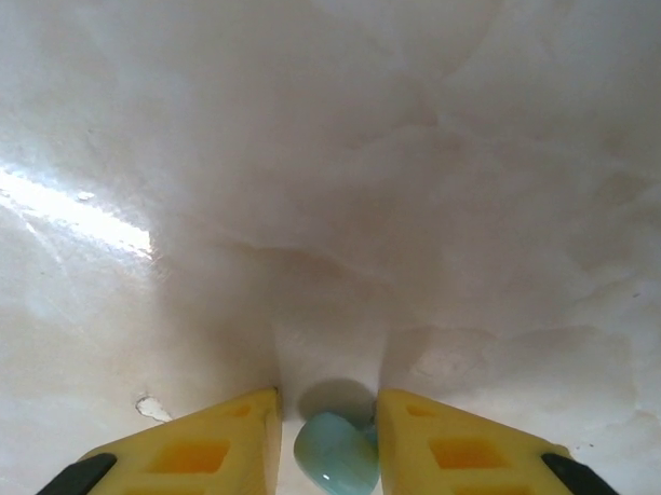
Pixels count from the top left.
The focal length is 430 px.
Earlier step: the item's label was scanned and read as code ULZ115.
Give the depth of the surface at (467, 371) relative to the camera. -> 3.7 inches.
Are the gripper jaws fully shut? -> No, there is a gap between them.
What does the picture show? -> Two yellow gripper fingers are on either side of a small, glossy, pale blue-green rounded object over a shiny, marble-patterned surface.
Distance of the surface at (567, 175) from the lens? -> 2.9 inches.
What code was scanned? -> ULZ115
